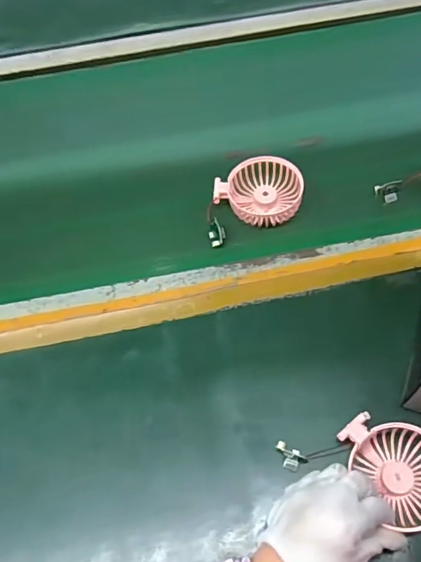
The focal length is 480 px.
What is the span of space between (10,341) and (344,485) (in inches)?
14.97

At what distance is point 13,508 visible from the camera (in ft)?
1.484

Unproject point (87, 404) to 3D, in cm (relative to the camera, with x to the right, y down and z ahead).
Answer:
(-12.3, 13.0, 49.7)

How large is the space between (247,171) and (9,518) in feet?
1.466

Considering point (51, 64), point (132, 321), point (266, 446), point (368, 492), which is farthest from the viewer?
point (51, 64)

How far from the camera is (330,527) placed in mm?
333

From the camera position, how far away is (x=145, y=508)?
1.430 feet

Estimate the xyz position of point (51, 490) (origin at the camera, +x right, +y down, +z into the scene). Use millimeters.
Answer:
(-148, 202, 456)

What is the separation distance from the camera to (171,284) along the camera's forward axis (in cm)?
55.4

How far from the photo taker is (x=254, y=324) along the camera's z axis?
1.662 ft

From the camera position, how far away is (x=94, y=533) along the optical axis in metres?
0.432

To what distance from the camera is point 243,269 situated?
550 mm

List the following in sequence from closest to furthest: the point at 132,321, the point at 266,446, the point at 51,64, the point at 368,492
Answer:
the point at 368,492, the point at 266,446, the point at 132,321, the point at 51,64

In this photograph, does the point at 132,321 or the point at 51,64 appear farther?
the point at 51,64

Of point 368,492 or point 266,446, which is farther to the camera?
point 266,446

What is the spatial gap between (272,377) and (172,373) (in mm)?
104

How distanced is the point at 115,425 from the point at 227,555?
0.164 metres

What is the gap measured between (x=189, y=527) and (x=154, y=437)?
0.089 metres

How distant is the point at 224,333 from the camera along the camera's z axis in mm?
508

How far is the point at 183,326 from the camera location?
0.522 metres

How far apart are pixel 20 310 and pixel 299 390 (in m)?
0.328

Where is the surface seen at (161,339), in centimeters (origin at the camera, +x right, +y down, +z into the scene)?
(-4.9, 6.7, 52.0)
